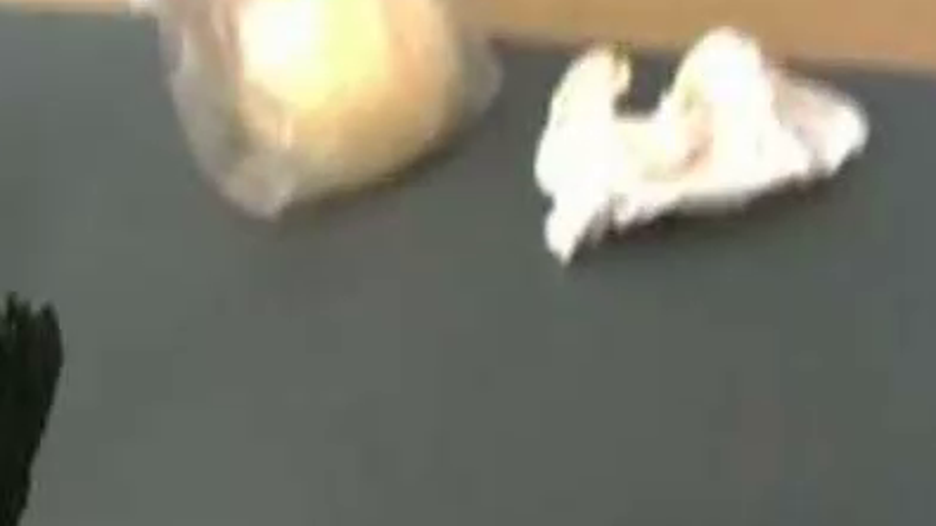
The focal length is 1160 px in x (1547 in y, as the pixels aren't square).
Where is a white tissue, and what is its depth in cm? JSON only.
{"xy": [742, 131], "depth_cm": 34.0}
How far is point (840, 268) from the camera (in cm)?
31.9
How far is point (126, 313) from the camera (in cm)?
34.7
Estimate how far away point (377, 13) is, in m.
0.356
